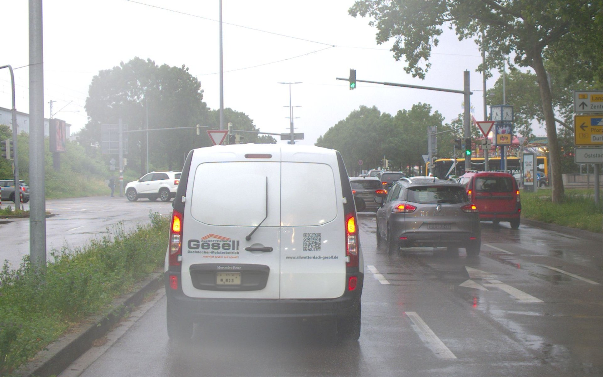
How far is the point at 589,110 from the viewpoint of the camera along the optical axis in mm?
33282

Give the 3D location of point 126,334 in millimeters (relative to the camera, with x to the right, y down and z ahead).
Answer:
(-1623, 1395, 10116)

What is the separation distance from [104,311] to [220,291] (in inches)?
72.2

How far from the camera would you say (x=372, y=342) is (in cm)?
885

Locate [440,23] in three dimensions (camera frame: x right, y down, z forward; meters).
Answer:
(4.95, -5.65, 37.87)

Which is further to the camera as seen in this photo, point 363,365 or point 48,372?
point 363,365

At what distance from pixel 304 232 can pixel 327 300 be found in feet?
1.93

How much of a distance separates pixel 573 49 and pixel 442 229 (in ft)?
76.5

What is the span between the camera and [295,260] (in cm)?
888

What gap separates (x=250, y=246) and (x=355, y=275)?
0.90m

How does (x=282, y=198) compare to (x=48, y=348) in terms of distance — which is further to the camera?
(x=282, y=198)

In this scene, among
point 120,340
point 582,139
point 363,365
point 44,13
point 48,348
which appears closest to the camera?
point 48,348

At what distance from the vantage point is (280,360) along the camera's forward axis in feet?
28.8

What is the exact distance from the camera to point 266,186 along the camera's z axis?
889 cm

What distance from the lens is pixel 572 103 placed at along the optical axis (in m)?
33.6

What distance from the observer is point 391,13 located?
38.7 metres

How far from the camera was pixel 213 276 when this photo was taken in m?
8.91

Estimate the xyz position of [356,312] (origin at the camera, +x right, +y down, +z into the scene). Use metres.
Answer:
(0.47, 1.05, 8.84)

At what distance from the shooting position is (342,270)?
29.2 feet

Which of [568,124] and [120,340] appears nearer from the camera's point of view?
[120,340]

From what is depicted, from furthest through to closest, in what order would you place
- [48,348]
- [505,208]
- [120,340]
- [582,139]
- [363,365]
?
[582,139]
[505,208]
[120,340]
[363,365]
[48,348]

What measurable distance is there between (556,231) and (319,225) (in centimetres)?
2610

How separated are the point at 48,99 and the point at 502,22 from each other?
1221 inches
